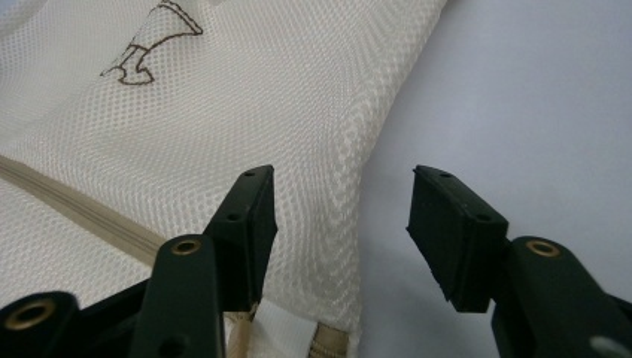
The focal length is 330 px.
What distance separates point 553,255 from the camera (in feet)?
0.216

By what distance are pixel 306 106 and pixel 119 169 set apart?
0.109m

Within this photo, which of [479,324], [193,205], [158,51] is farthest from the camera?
[158,51]

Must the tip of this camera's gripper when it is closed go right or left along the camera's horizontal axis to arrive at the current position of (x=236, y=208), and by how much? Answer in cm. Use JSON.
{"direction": "left", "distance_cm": 2.8}

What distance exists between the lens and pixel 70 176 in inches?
7.25

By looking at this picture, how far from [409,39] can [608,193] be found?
4.03 inches

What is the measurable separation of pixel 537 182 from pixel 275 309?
4.58 inches

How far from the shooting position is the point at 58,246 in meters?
0.171

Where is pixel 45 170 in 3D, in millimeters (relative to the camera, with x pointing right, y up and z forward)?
(-160, 5, 190)

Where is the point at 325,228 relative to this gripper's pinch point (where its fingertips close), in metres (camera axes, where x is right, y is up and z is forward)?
(-0.005, -0.012, 0.007)

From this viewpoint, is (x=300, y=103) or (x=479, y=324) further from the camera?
(x=300, y=103)

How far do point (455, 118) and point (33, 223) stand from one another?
23.5cm

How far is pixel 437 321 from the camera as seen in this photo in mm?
119

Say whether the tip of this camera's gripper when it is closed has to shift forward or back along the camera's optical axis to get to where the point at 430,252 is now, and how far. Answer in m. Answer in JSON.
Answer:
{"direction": "back", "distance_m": 0.023}

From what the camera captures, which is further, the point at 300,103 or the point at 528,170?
the point at 300,103

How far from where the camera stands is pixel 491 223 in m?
0.069

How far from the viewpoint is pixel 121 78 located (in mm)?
210

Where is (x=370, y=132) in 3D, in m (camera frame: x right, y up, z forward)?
(0.021, 0.018, 0.122)

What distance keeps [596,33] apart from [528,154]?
8.9 centimetres

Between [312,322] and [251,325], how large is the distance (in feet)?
0.092

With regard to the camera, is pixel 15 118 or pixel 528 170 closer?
pixel 528 170

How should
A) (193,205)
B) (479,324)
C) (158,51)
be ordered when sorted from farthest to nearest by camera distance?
1. (158,51)
2. (193,205)
3. (479,324)

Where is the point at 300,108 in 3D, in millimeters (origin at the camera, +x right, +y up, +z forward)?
(-8, 39, 181)

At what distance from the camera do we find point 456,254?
76 mm

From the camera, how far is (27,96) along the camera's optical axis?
250 mm

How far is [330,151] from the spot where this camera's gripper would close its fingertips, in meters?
0.045

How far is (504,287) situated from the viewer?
69mm
